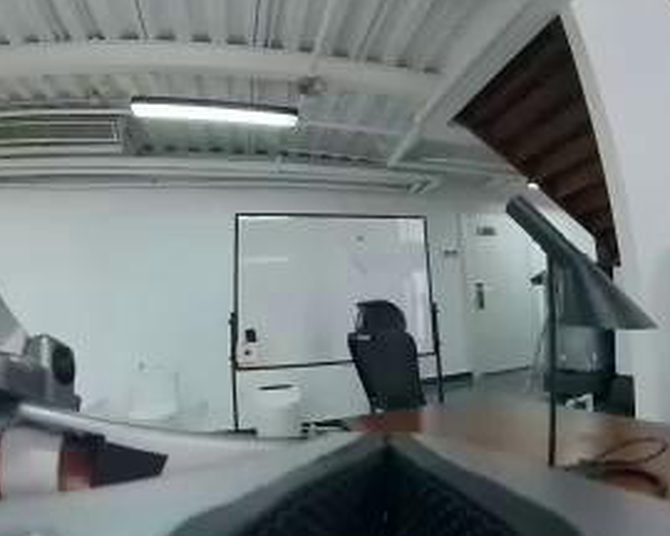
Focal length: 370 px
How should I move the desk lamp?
Hold its stand, mind the cable
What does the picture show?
A white-walled room with a whiteboard on a stand, a black office chair, a wooden desk with a dark lamp, and a staircase at the upper right.
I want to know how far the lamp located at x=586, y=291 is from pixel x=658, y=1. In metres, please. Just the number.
3.30
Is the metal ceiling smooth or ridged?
Ridged
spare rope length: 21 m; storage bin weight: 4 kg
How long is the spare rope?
21 m
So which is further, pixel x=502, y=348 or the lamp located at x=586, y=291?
pixel x=502, y=348
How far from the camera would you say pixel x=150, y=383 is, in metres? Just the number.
3.15
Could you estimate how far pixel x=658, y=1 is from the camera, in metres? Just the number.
1.87
